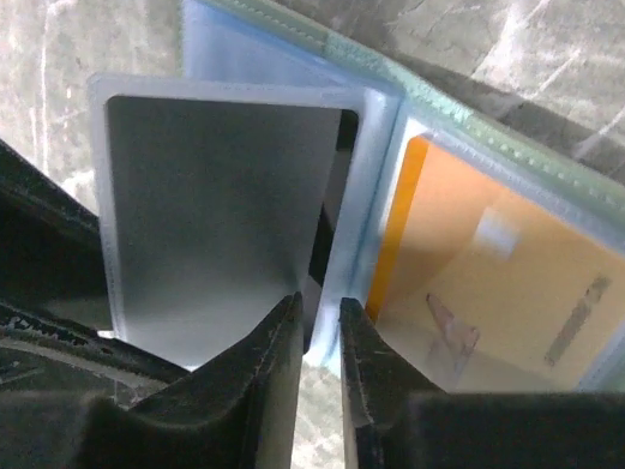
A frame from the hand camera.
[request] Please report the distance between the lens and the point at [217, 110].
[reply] 10.7 cm
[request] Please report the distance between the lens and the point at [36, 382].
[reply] 11.5 cm
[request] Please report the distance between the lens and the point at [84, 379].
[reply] 11.6 cm
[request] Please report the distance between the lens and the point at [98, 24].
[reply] 20.5 cm
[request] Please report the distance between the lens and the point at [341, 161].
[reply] 12.1 cm
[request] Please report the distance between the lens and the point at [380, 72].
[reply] 11.9 cm
